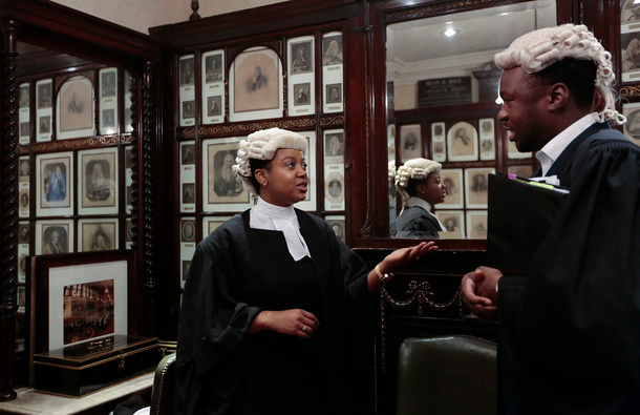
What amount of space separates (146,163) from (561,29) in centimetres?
292

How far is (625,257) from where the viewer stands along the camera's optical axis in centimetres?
121

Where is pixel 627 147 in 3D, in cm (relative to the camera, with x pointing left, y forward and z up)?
(-76, 130, 15)

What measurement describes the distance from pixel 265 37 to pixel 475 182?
1.67m

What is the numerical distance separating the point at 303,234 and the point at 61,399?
1.74 m

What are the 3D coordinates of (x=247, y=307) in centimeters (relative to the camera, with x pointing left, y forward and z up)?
(29, 213, -40)

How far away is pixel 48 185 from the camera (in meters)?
3.33

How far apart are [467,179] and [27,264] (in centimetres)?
267

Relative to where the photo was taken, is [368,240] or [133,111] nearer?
[368,240]

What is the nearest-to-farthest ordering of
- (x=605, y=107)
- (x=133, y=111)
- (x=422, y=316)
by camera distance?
1. (x=605, y=107)
2. (x=422, y=316)
3. (x=133, y=111)

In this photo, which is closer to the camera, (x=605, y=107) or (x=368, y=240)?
(x=605, y=107)

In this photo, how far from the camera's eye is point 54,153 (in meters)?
3.37

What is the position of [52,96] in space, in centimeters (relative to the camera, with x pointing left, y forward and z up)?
(169, 335, 71)

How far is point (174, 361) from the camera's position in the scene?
7.22ft

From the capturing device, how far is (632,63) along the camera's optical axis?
2.64m

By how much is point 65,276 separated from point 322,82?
2005 mm

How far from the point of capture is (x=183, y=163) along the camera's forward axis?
3.83 m

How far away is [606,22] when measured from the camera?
2.64 metres

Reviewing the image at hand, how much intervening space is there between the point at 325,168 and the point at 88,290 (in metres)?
1.71

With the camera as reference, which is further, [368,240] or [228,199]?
[228,199]

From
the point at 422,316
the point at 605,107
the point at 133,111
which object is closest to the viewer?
the point at 605,107

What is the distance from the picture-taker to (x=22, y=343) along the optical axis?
3033mm

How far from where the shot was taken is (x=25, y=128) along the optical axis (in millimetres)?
3240
